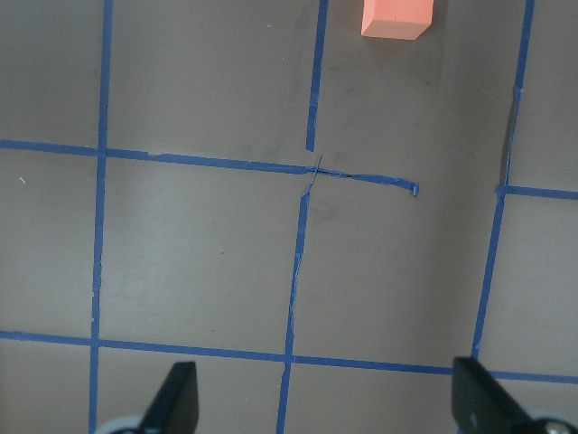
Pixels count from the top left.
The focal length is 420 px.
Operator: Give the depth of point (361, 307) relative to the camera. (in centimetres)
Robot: 52.9 cm.
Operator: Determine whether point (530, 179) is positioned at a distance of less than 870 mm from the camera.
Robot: Yep.
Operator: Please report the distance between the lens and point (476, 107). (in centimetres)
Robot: 49.4 cm.
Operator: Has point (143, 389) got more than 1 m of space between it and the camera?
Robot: Nope.
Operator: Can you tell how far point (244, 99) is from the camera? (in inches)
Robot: 19.3 in.
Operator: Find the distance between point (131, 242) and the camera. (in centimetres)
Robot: 51.4 cm.
